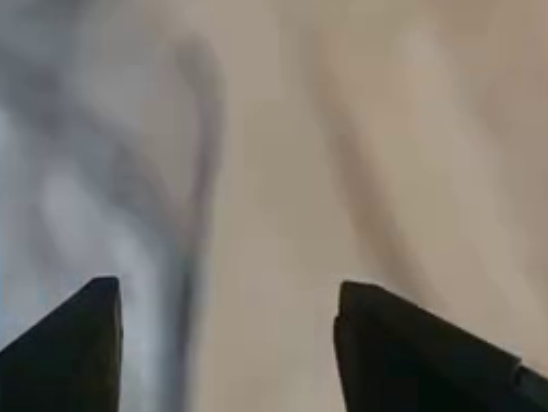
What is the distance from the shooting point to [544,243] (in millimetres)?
312

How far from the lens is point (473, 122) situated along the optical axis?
30.4cm

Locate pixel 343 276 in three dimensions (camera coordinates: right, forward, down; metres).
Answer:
(0.028, 0.306, 0.030)

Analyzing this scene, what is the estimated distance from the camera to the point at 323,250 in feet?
0.999

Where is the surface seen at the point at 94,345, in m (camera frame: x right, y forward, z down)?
(-0.021, 0.079, 0.016)

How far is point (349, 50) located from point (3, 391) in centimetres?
25.2

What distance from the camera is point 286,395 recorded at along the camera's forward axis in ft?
1.014

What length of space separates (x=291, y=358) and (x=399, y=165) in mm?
94

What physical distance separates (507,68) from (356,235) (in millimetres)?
92

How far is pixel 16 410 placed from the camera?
62 mm

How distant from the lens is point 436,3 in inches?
11.73

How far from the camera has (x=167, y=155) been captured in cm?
29.5

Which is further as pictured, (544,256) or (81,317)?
(544,256)

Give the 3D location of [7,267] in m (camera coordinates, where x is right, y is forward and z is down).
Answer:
(-0.116, 0.294, 0.027)

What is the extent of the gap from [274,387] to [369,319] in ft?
0.736

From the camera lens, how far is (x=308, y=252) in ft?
0.997

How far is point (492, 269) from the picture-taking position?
0.311m

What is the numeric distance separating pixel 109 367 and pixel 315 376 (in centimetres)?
23.0

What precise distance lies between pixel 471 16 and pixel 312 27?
0.212 ft

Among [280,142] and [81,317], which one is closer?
[81,317]
